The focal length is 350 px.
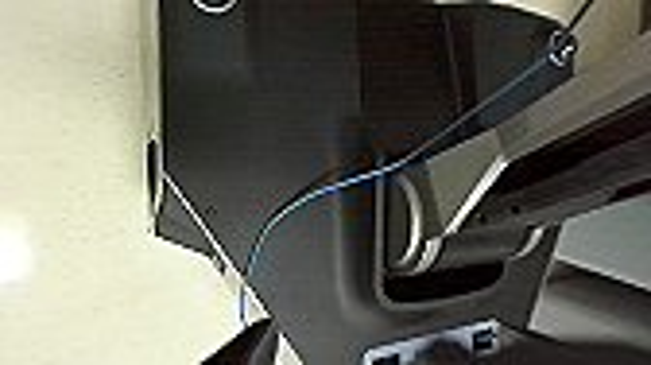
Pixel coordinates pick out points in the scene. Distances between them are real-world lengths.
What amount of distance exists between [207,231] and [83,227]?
0.376 metres

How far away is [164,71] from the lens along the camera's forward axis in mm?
358

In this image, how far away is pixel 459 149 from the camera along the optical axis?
0.329m

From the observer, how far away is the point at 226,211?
369mm

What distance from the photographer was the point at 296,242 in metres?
0.387

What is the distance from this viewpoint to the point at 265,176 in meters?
0.383

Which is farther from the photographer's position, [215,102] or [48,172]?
[48,172]

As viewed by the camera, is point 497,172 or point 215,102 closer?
point 497,172

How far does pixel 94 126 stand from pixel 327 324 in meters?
0.503

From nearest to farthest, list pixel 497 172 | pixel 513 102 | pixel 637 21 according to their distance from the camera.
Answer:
pixel 497 172 < pixel 513 102 < pixel 637 21

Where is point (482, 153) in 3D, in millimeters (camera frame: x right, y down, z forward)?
(131, -24, 293)

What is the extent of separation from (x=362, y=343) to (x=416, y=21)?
449mm

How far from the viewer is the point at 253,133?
0.383 m

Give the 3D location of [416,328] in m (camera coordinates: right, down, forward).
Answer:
(0.112, 0.178, 0.430)

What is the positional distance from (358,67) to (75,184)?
1.659ft

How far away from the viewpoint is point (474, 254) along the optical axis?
385 millimetres

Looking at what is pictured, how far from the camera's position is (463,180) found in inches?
12.80

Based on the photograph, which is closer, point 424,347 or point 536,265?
point 424,347

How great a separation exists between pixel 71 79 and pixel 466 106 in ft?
2.055

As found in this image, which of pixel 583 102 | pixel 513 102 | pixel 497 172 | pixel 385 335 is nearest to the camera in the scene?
pixel 583 102

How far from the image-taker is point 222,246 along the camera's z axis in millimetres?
365

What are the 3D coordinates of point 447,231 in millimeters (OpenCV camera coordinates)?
(118, 47, 339)

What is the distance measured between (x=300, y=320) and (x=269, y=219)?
0.380ft
